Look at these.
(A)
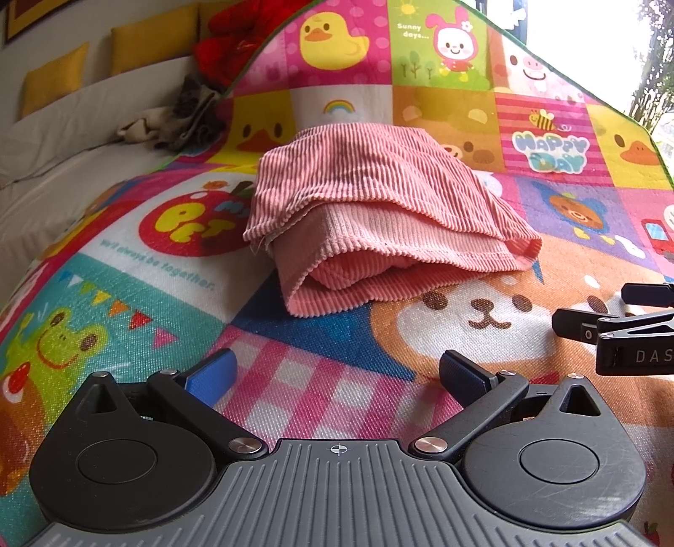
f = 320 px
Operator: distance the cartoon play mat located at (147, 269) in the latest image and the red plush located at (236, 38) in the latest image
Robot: 992mm
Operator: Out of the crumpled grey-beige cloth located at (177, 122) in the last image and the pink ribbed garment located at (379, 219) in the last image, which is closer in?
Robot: The pink ribbed garment
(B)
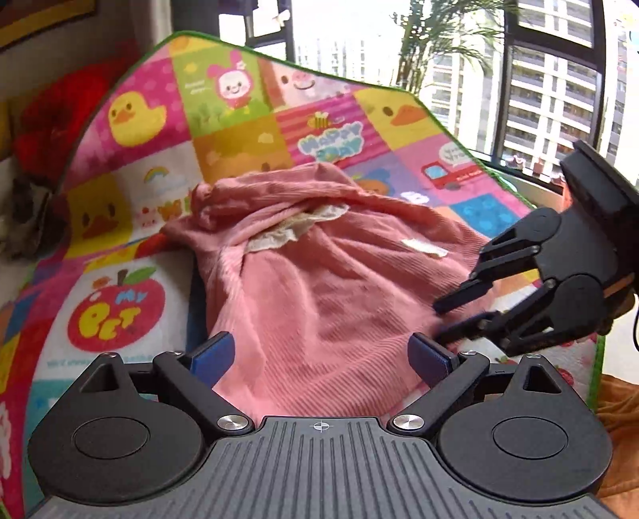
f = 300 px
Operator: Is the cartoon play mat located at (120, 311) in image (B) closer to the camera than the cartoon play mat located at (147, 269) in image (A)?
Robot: No
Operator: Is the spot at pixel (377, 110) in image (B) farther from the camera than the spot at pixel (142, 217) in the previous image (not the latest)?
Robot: Yes
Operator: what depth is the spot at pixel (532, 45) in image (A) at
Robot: 404mm
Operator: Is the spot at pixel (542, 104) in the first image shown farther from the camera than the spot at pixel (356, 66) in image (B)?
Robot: No
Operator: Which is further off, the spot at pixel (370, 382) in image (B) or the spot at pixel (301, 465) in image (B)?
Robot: The spot at pixel (370, 382) in image (B)
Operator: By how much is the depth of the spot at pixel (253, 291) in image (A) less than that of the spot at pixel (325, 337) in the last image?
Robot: 56mm
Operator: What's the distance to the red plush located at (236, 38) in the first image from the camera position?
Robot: 772mm
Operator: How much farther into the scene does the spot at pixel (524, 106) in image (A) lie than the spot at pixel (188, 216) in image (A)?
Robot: 174mm
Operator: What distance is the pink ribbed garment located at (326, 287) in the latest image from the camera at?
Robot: 295mm
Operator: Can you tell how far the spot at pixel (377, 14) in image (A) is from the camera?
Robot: 410mm
